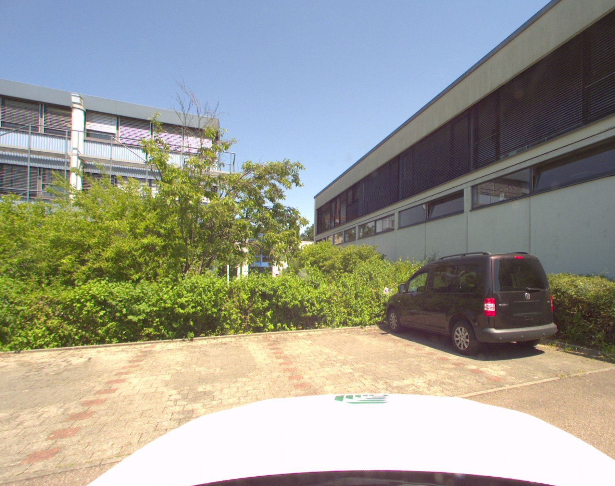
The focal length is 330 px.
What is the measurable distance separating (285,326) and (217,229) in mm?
4406

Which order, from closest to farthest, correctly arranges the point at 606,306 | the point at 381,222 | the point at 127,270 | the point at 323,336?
the point at 606,306, the point at 323,336, the point at 127,270, the point at 381,222

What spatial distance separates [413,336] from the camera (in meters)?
7.39

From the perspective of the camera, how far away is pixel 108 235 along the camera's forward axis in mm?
8564

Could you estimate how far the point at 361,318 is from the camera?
892cm

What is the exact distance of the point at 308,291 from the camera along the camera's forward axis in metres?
8.75

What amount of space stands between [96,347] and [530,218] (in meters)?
11.8

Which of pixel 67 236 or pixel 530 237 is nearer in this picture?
pixel 67 236

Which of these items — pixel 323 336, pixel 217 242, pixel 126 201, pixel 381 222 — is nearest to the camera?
pixel 323 336

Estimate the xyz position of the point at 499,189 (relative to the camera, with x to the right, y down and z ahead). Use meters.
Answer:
(7.15, -1.96, 11.51)

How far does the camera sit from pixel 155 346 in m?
7.46

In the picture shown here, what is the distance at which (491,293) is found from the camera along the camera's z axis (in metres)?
5.19

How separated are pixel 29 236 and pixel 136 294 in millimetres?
3461

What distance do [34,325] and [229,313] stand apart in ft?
12.1

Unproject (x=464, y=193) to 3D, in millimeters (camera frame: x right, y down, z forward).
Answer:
(6295, -1968, 12587)

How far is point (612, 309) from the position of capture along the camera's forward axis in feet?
16.7

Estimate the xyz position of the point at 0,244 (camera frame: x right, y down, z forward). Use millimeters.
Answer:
(-7126, 78, 9098)

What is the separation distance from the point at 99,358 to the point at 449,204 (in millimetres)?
15279

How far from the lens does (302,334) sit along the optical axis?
26.7 ft

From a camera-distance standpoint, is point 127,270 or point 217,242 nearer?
point 127,270

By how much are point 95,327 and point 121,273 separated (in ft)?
4.18

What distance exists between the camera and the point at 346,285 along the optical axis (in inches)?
376

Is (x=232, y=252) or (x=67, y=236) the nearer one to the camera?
(x=67, y=236)
